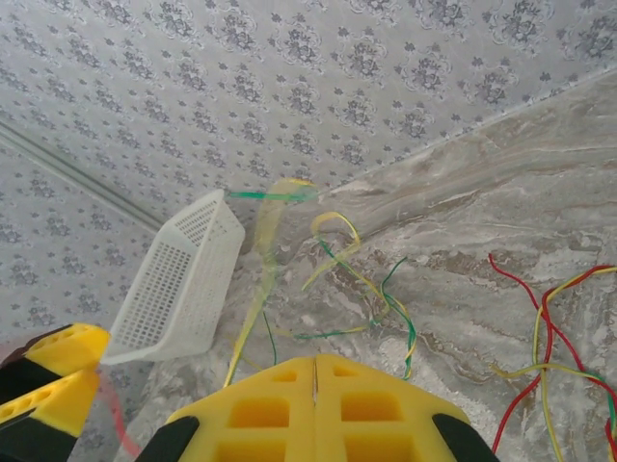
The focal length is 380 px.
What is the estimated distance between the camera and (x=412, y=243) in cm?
48.9

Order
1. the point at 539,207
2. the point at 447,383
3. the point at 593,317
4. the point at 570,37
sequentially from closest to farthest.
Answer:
the point at 593,317, the point at 447,383, the point at 539,207, the point at 570,37

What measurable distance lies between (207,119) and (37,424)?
511 mm

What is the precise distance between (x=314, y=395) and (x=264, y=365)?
516mm

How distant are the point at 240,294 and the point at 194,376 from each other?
0.538 ft

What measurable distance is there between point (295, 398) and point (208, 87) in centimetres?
59.5

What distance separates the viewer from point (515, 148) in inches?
18.02

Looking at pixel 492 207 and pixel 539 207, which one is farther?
pixel 492 207

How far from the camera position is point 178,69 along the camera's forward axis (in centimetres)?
56.8

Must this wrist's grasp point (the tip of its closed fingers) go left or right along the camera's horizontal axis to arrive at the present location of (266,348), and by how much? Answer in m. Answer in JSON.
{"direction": "left", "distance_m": 0.067}

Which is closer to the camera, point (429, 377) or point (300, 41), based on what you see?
point (429, 377)

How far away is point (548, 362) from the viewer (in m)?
0.306

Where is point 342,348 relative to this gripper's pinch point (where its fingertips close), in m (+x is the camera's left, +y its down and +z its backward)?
(-0.040, 0.112, -0.379)

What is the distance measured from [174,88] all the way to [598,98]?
0.574 metres

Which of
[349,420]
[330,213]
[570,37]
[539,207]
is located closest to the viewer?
[349,420]

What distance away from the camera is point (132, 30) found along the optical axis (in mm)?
529

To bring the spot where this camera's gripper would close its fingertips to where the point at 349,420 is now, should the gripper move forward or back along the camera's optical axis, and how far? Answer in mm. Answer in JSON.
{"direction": "back", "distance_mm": 21}

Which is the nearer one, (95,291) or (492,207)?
(492,207)

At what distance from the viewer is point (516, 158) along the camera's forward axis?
0.449 meters

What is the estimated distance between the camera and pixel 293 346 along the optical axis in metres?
0.534

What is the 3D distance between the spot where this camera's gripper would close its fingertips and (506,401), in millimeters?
302

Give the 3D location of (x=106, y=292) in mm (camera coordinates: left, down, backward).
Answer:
(447, 134, -823)

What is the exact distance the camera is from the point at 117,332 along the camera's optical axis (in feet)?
2.465

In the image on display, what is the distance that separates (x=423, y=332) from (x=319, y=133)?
0.358 metres

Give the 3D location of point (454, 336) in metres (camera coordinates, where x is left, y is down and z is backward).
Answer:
(-0.147, 0.107, -0.382)

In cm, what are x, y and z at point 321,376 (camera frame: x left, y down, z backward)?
(-0.2, 3.0, -7.8)

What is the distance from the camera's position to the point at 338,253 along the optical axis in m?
0.579
